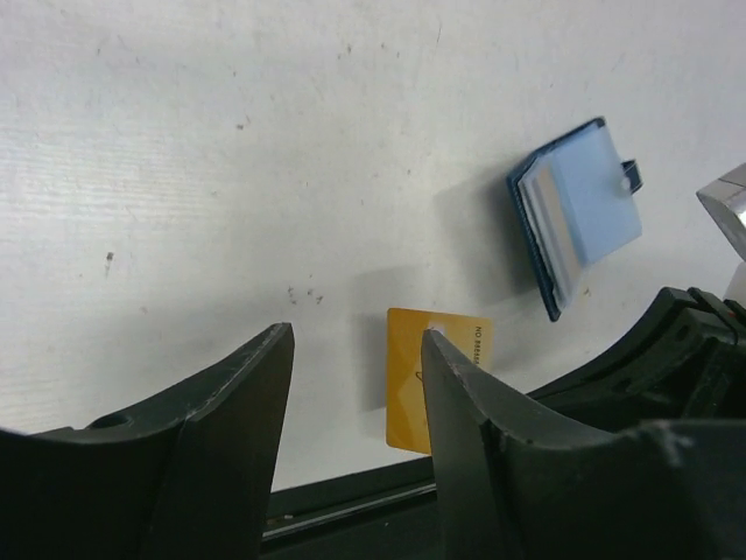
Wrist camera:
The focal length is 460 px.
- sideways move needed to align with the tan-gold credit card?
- Right by 5.4cm.
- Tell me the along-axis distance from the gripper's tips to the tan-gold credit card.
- Approx. 4.5cm.
